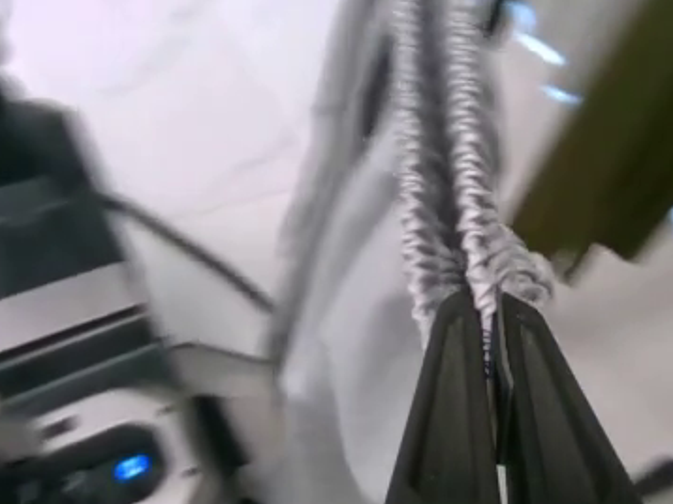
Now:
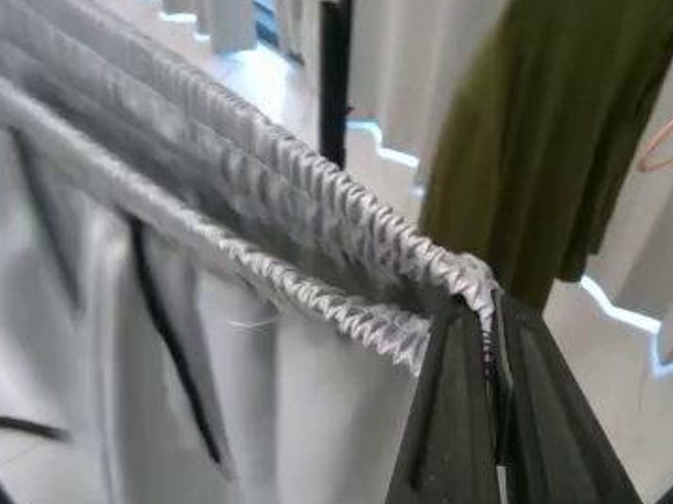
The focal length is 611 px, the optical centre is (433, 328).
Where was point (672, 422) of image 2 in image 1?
out of view
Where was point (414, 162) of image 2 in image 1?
[551, 61]
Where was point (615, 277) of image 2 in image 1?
out of view
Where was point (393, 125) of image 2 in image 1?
[543, 15]
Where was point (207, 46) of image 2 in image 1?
out of view
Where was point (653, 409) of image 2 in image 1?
out of view
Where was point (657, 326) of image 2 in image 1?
out of view
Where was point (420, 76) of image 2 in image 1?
out of view
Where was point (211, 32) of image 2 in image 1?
out of view
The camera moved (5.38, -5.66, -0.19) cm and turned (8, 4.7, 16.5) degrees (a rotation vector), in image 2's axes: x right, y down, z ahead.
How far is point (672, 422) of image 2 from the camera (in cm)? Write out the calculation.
Same point in image 1: out of view, so can't triangulate
Estimated depth: about 136.5 cm
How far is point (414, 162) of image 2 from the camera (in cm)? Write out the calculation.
Same point in image 1: (551, 61)
Lens distortion: small
Without the rotation = (551, 61) rotated by (-8, -4.7, -16.5) degrees = (432, 144)
Disparity in x = 432 - 414 = 18 px
Pixels from centre = 432 - 433 = -1 px
Depth = (focal length * move right - pixels from centre * move ahead) / disparity = (611 * 5.38 - (-1) * (-0.19)) / 18 = (3287.18 - 0.19) / 18 = 3286.99 / 18 = 182.6 cm
